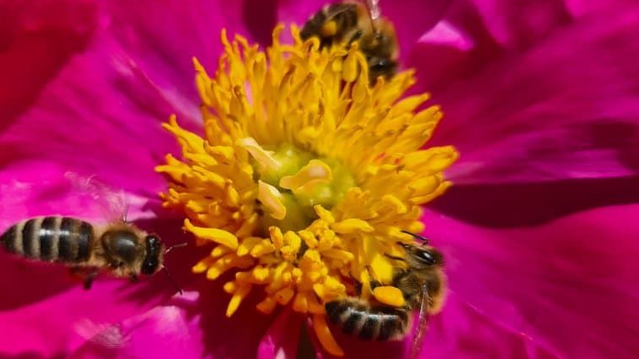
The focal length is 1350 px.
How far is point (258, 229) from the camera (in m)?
0.113
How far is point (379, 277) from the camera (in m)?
0.110
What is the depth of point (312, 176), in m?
0.111
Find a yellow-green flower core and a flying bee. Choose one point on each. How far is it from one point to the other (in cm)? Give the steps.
Yellow-green flower core: pixel (303, 173), depth ≈ 11.1 cm
Flying bee: pixel (88, 244), depth ≈ 10.4 cm
Gap in the image plane ≈ 1.8 cm
Depth gap = 11.1 − 10.4 = 0.7 cm
Total distance = √(gap in the image plane² + depth gap²) = √(1.8² + 0.7²) = 1.9 cm
